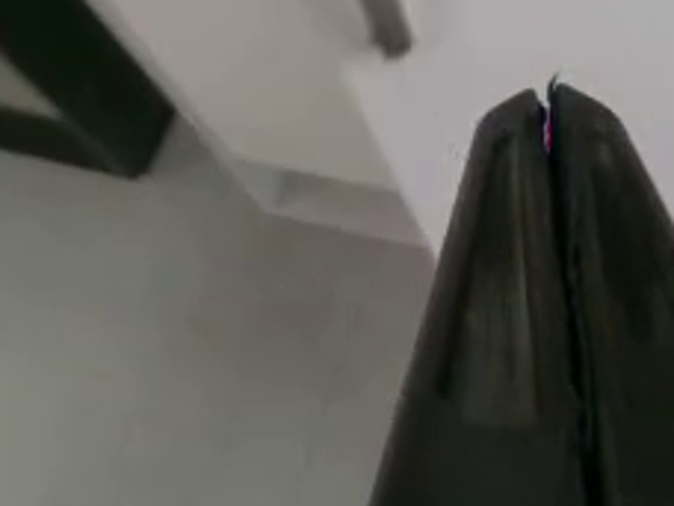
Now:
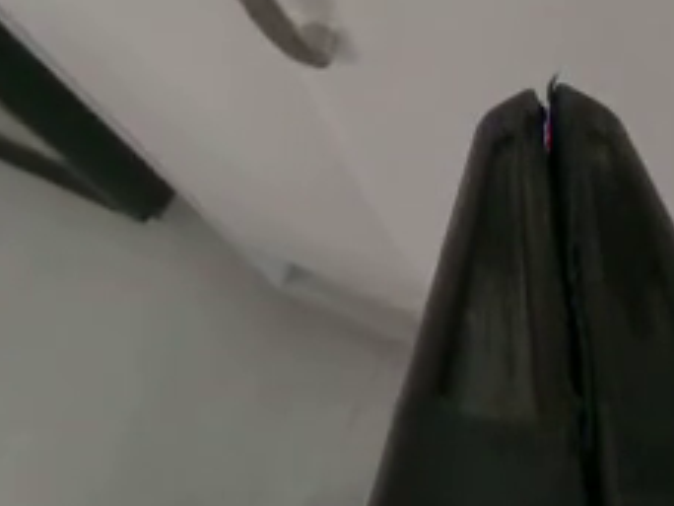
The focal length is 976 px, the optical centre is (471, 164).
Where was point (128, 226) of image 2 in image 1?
[120, 184]
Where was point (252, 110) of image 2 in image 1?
out of view
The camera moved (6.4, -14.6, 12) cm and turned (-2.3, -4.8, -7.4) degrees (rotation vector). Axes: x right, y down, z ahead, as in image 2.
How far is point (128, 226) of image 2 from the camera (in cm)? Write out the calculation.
In image 1: (120, 184)
Lens distortion: small
With the camera's turn undone = (120, 184) rotated by (2.3, 4.8, 7.4) degrees = (212, 106)
Shift in y = 106 − 226 = -120 px
Pixels from centre = 106 − 164 = -58 px
Depth = (focal length × move down − pixels from centre × move ahead) / shift = (976 × (-14.6) − (-58) × 12) / (-120) = (-14249.6 − (-696)) / (-120) = -13553.6 / (-120) = 112.9 cm
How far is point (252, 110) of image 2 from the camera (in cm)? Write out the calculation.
In image 1: out of view, so can't triangulate
Depth ≈ 54.4 cm
